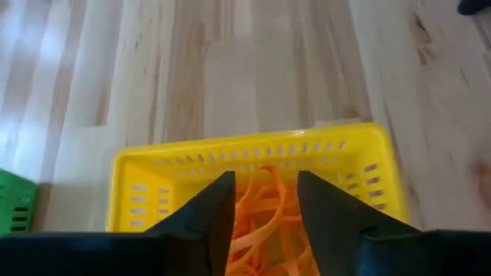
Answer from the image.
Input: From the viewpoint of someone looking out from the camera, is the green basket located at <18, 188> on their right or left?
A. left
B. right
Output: A.
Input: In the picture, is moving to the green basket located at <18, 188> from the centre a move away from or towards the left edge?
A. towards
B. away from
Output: A.
